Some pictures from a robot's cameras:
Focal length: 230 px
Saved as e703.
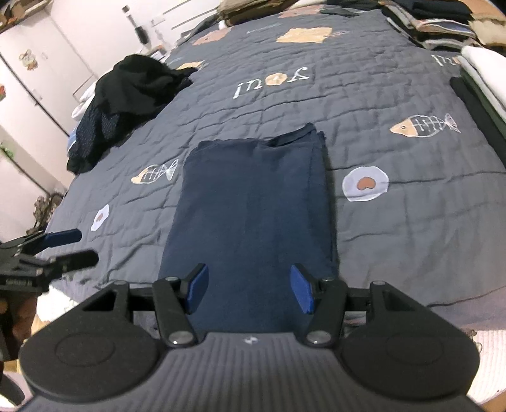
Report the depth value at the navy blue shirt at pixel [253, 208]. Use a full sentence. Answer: The distance from the camera to the navy blue shirt at pixel [253, 208] is 31 centimetres.
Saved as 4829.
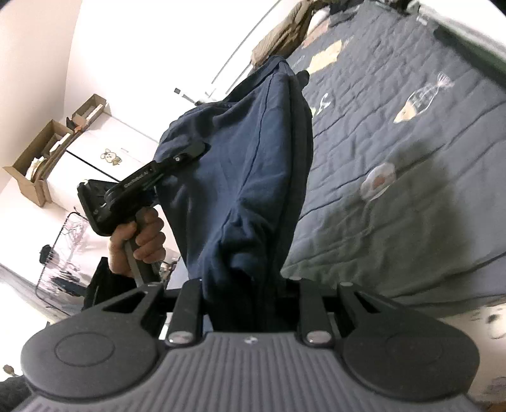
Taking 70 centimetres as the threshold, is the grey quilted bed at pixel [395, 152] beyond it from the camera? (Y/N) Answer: N
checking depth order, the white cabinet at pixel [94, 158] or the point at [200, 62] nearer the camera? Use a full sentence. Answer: Looking at the white cabinet at pixel [94, 158] and the point at [200, 62], the camera sits closer to the point at [200, 62].
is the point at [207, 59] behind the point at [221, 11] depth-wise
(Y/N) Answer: Y
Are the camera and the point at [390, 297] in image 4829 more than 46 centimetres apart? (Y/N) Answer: N
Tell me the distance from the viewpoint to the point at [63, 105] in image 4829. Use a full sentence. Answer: Looking through the camera, the point at [63, 105] in image 4829 is about 222 centimetres away.
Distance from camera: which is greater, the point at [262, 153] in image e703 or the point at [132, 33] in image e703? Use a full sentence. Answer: Of the point at [262, 153] in image e703 and the point at [132, 33] in image e703, the more distant from the viewpoint is the point at [132, 33] in image e703.
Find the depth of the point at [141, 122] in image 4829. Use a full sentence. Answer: The distance between the lens and the point at [141, 122] in image 4829 is 247 centimetres.
